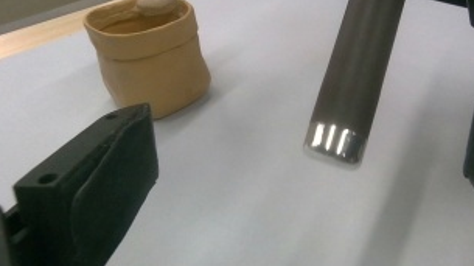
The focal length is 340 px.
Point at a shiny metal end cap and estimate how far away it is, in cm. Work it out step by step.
Pixel: (334, 142)
Opposite edges: (307, 137), (362, 149)
Apparent span = √((362 − 307)² + (149 − 137)²) = 56 px
Real span ≈ 1.6 cm
Distance from the camera = focal length × real span / apparent span = 340 × 1.6 / 56 = 9.7 cm
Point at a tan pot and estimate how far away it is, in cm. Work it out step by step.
Pixel: (154, 69)
Opposite edges: (102, 71), (198, 40)
Apparent span = √((198 − 102)² + (71 − 40)²) = 101 px
Real span ≈ 7.3 cm
Distance from the camera = focal length × real span / apparent span = 340 × 7.3 / 101 = 24.6 cm
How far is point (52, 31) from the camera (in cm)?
41.5
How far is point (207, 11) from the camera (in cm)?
43.2
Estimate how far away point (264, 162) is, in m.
0.24
